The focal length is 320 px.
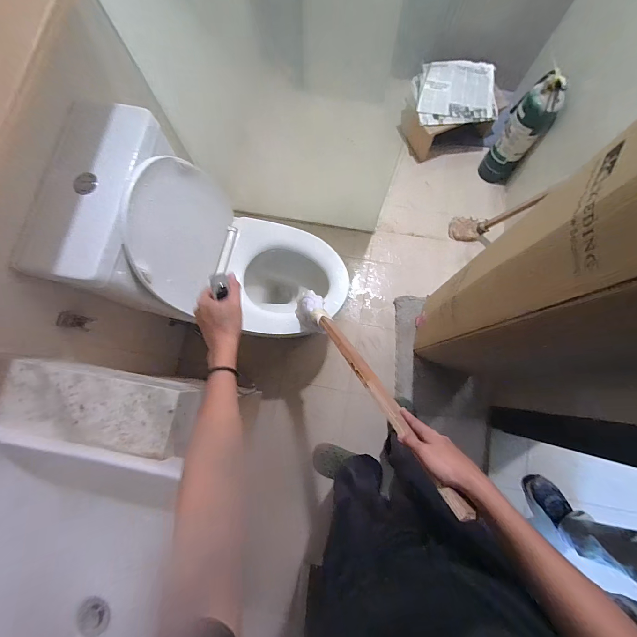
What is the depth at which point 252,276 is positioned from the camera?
1.248m

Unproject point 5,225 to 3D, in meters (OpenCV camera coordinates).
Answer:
(-0.586, -0.173, 0.593)

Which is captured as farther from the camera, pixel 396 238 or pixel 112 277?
pixel 396 238

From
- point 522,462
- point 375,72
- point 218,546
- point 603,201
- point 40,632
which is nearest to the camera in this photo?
point 218,546

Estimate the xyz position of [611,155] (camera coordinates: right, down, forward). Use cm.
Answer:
(42.1, -23.4, 45.5)

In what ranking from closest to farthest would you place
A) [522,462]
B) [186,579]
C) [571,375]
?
1. [186,579]
2. [571,375]
3. [522,462]

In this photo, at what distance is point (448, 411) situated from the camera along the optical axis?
52.99 inches

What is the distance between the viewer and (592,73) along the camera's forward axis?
120.9 cm

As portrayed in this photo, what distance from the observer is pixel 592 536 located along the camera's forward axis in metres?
1.001

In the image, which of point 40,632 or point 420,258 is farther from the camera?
point 420,258

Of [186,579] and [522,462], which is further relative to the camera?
[522,462]

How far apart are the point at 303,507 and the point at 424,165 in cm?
172.1

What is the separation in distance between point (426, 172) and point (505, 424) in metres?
1.272

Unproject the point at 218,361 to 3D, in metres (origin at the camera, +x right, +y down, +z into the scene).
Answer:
(-0.151, 0.065, 0.478)

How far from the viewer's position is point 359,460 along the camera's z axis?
1.161 m

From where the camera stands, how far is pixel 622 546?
0.910 m

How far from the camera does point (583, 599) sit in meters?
0.328

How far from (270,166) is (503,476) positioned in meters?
2.018

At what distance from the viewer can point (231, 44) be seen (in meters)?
1.591

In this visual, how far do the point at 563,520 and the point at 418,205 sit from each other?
1.430 metres

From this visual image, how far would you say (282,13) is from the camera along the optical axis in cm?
150.7

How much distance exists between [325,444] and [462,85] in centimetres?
170.9

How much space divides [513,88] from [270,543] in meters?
2.371
